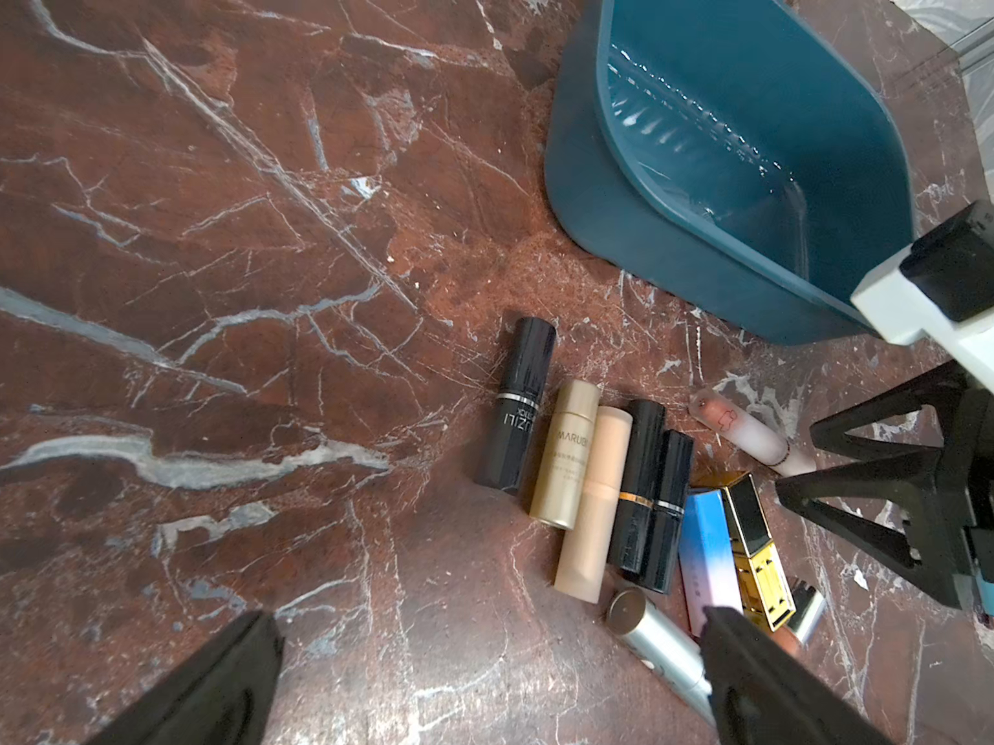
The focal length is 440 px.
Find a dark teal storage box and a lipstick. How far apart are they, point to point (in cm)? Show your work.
Dark teal storage box: at (729, 165), depth: about 31.0 cm
Lipstick: at (521, 386), depth: about 19.2 cm
Gap across the image: about 21.5 cm
Depth gap = 31.0 - 19.2 = 11.8 cm
Total distance = sqrt(gap across the image^2 + depth gap^2) = sqrt(21.5^2 + 11.8^2) = 24.5 cm
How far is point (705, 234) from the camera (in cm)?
18.7
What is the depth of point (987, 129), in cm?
58.5
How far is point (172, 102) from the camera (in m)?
0.169
